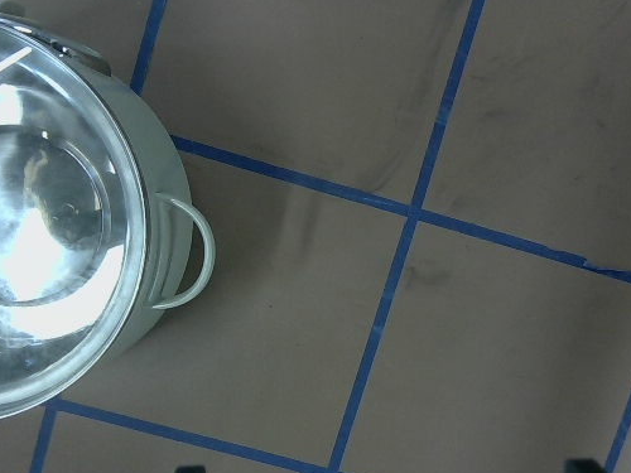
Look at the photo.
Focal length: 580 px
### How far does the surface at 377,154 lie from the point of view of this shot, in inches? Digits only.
19.0

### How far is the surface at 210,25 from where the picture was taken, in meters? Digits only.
0.475

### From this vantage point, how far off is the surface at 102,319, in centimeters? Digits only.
35.9

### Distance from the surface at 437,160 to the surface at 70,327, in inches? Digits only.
12.0

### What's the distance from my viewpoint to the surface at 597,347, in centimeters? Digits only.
49.4

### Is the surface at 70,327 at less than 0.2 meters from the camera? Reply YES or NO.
NO

